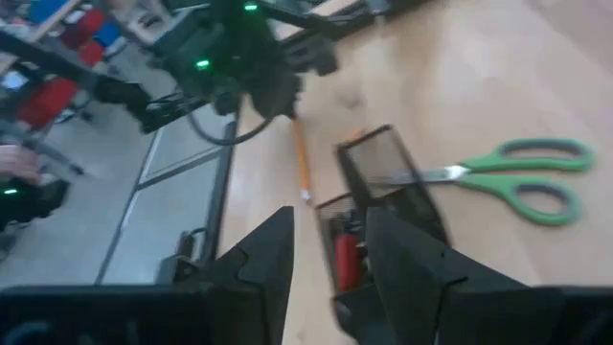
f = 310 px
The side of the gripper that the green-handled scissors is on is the right.
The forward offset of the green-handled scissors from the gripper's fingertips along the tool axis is 16.0 centimetres.
